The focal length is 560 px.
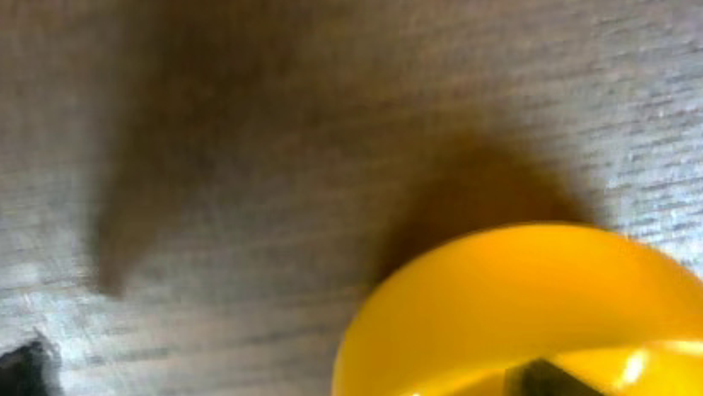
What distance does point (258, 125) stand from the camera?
90mm

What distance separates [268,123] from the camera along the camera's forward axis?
90 millimetres

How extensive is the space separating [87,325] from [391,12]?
0.08 metres

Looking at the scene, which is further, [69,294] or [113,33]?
[69,294]

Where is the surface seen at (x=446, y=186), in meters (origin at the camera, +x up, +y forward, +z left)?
(0.002, 0.098, -0.016)

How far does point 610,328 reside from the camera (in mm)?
67

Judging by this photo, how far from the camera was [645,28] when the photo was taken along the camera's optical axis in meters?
0.09

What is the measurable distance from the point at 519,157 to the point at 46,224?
85mm

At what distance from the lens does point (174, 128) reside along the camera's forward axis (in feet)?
0.29

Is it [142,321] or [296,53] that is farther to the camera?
[142,321]

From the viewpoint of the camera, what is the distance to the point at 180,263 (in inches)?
4.01

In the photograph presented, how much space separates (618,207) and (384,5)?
0.05 meters

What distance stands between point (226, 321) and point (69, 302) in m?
0.03

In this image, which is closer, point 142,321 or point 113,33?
point 113,33

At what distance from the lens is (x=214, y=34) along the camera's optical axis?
8.3 cm

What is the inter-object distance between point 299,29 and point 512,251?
4.5 centimetres

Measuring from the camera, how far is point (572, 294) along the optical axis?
0.235 ft

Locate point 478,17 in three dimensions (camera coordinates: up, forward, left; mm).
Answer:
(27, 85, -19)

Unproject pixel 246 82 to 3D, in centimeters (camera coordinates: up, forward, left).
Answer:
(1.8, 8.7, 1.7)

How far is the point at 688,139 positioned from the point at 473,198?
0.116 feet

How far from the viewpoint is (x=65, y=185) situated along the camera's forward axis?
0.09 metres
